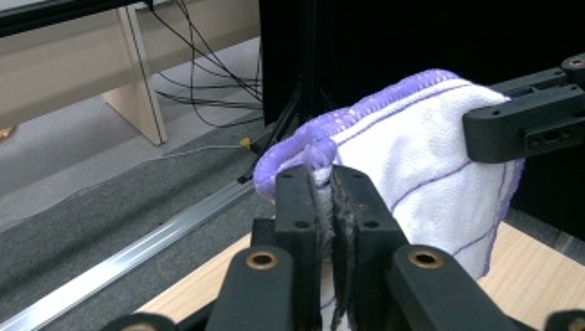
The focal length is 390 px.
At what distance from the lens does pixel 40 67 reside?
4.111 feet

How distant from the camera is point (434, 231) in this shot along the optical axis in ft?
0.538

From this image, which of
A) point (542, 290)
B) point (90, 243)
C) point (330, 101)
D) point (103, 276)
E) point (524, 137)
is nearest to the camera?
point (524, 137)

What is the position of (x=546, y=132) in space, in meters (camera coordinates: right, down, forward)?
(0.093, -0.012, 0.143)

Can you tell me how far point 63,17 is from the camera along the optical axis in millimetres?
815

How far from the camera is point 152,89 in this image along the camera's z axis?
5.128ft

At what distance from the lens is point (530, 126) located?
0.478ft

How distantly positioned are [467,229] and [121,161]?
5.445 ft

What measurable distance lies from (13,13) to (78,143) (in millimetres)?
1080

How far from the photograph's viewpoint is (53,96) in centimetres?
132.4

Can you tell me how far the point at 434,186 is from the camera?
0.158m

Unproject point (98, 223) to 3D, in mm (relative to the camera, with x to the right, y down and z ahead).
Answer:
(-686, 206, 1357)

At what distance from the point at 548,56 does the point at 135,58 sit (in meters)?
1.307

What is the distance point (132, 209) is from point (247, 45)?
139.2 cm

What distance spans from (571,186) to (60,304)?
146.9 cm

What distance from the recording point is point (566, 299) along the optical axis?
17.78 inches

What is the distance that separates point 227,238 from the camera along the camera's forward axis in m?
1.309

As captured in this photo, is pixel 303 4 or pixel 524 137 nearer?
pixel 524 137

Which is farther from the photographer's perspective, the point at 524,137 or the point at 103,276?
the point at 103,276

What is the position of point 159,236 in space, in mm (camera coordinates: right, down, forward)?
(-448, 239, 1299)

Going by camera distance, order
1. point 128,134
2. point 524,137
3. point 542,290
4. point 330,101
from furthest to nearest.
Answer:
point 128,134 > point 330,101 > point 542,290 > point 524,137

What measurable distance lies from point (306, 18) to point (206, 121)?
30.17 inches
